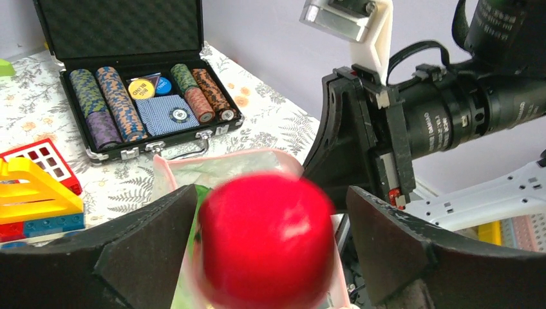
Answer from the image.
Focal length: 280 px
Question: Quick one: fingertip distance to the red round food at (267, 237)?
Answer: approximately 0.045m

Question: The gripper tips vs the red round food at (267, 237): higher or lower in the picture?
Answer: higher

